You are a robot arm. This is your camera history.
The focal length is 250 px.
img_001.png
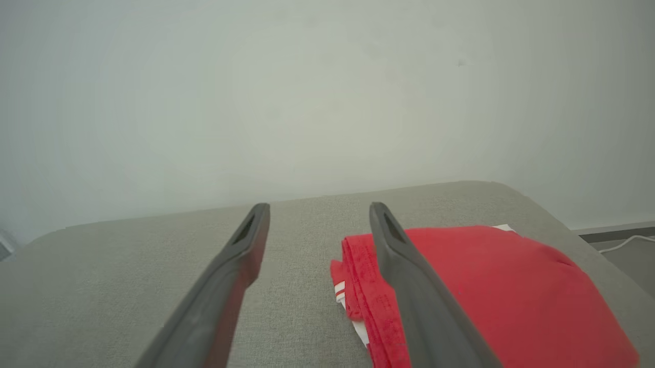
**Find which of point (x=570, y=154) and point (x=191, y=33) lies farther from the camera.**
point (x=570, y=154)

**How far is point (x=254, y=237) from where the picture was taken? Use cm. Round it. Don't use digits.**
nine centimetres

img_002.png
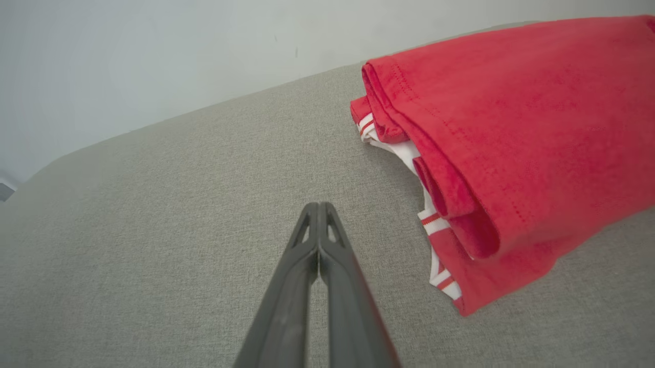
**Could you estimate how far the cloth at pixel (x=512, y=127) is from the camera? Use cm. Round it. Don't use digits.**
thirteen centimetres

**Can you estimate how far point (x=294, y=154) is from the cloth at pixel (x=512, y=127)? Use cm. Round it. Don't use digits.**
eighteen centimetres

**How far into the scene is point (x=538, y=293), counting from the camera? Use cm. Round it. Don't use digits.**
thirteen centimetres

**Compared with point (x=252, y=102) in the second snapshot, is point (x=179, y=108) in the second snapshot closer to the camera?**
no

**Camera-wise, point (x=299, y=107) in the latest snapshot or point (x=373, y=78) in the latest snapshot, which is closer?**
point (x=373, y=78) in the latest snapshot

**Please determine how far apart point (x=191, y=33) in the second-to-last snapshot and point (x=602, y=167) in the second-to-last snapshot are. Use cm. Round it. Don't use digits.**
one hundred one centimetres

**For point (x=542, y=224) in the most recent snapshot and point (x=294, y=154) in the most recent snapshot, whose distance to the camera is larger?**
point (x=294, y=154) in the most recent snapshot

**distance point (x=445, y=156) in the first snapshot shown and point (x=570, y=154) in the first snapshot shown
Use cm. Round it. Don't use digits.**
thirty centimetres

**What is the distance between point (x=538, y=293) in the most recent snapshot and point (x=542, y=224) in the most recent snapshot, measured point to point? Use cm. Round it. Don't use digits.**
six centimetres

